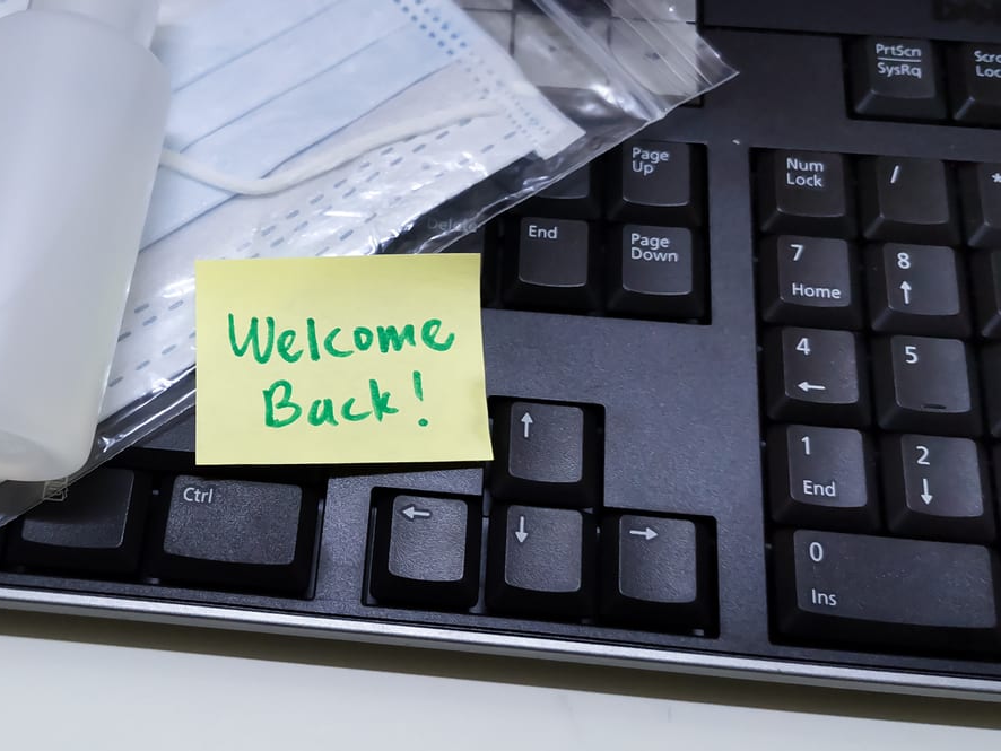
Prompt: Determine whether the yellow sticky note at (340, 361) is narrower than 0.08 m.
Response: Yes.

Prompt: Determine whether the right arrow key at (656, 574) is narrower than 0.01 m.
Response: No.

Prompt: Determine whether the arrow key at (540, 562) is narrower than 0.04 m.
Response: Yes.

Prompt: I need the width of the left arrow key at (426, 552).
Response: Somewhere near 0.018 m.

Prompt: Let me know the depth of the arrow key at (540, 562).
Response: Somewhere near 0.209 m.

Prompt: In the actual world, the keyboard key at (238, 534) is how far from the right arrow key at (656, 574)?
Response: 0.068 m

Prompt: Give me the longest visible dimension of the keyboard key at (238, 534).
Response: Maybe 0.025 m.

Prompt: What is the Euclidean distance between the arrow key at (540, 562) and the yellow sticky note at (340, 361)?
Response: I'd say 0.050 m.

